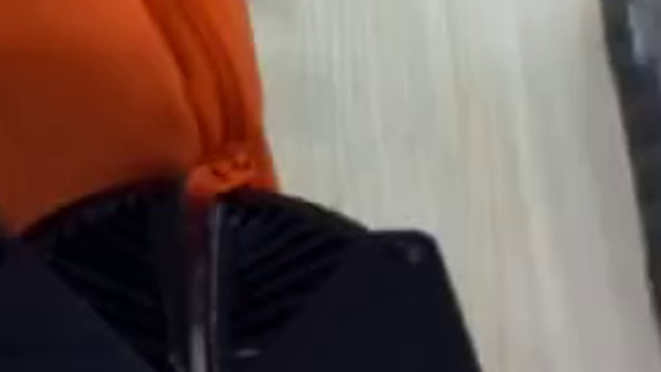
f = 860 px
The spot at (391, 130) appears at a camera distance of 0.35 m.
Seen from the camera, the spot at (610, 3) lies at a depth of 0.42 m.
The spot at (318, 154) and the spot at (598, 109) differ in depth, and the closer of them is the spot at (318, 154).
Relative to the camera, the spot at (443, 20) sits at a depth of 0.38 m.
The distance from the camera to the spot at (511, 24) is 0.40 m.
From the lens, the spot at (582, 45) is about 0.41 m away.
